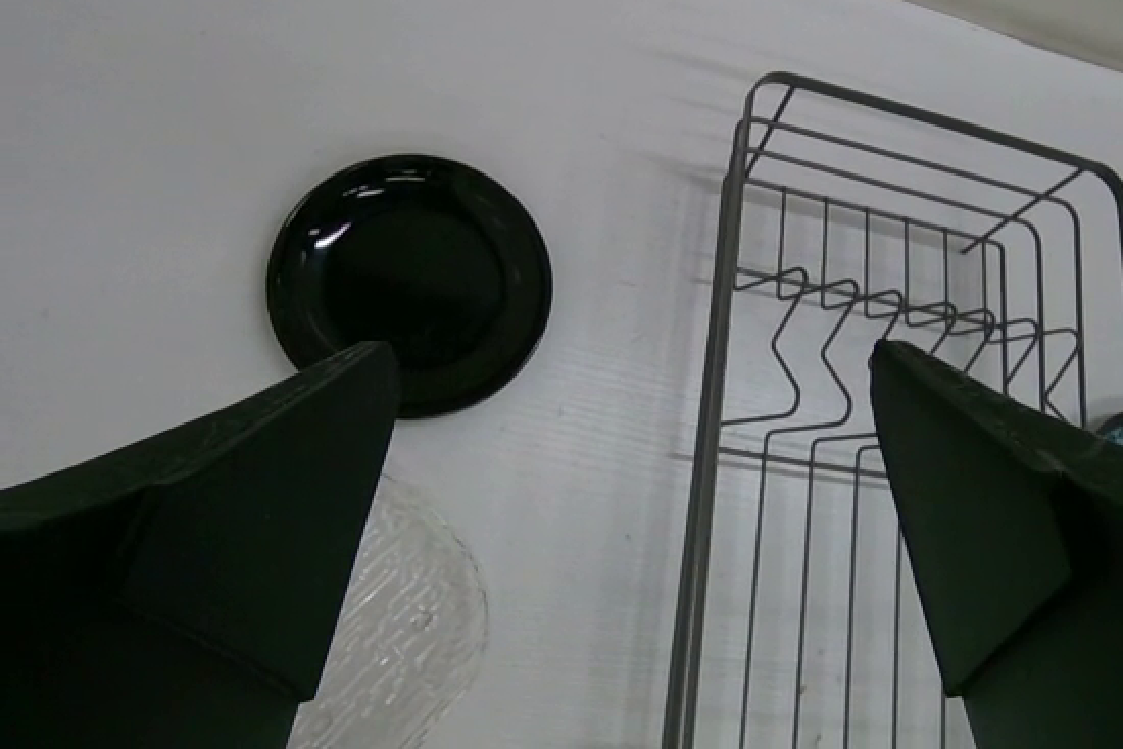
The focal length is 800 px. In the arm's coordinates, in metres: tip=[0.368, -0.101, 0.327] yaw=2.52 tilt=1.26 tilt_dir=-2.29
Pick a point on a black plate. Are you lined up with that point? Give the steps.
Black plate: at (409, 278)
Where the gripper would land if lowered straight down: (479, 492)
Gap right in the image ≈ -0.047 m
Gap up in the image ≈ 0.113 m
Image right, in the arm's axes = (cos(yaw), sin(yaw)) = (cos(2.52), sin(2.52)) = (-0.813, 0.582)
Image up, in the arm's axes = (-sin(yaw), cos(yaw)) = (-0.582, -0.813)
Move = gap right × image right + gap up × image up = -0.047 × (-0.813, 0.582) + 0.113 × (-0.582, -0.813) = (-0.028, -0.119) m
New position = tip + move = (0.368, -0.101) + (-0.028, -0.119) = (0.340, -0.220) m
Distance to move = √((-0.028)² + (-0.119)²) = 0.122 m
Lined up (within 0.02 m)? 0.122 ≥ 0.02, so no
